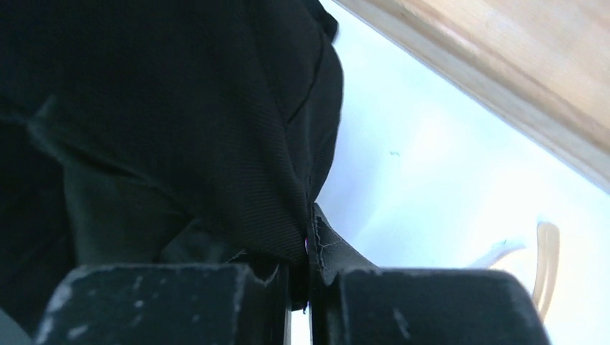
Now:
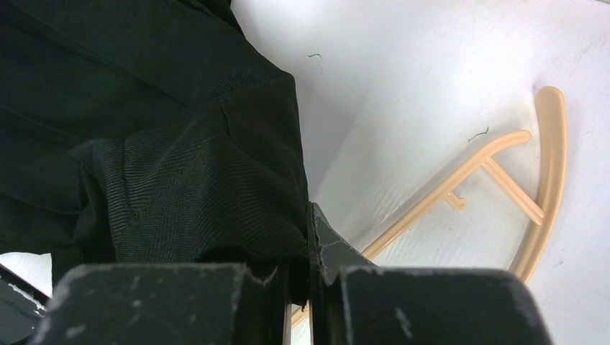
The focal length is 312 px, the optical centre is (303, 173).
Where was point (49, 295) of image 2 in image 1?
hidden
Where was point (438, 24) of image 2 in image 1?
[484, 158]
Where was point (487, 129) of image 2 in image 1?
[505, 240]
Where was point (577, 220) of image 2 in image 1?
[554, 321]
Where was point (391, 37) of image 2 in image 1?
[452, 157]
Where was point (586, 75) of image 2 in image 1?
[567, 219]
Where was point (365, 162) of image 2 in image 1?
[418, 246]
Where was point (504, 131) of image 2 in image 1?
[515, 245]
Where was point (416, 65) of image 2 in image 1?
[465, 182]
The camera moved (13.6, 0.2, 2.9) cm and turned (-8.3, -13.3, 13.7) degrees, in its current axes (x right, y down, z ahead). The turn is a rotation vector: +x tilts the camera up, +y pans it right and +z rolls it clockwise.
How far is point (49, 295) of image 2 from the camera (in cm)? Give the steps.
In image 1: hidden, so can't triangulate
Depth ≈ 29.3 cm
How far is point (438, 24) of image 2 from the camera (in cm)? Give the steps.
In image 1: (484, 158)
Lens distortion: small
Without the rotation = (484, 158) rotated by (8.3, 13.3, -13.7) degrees = (588, 42)
Parallax in x = 588 − 438 = 150 px
Pixels from centre = 588 − 303 = 285 px
Depth = (focal length × move right − pixels from centre × move ahead) ÷ parallax = (312 × 13.6 − 285 × 2.9) ÷ 150 = (4243.2 − 826.5) ÷ 150 = 3416.7 ÷ 150 = 22.8 cm
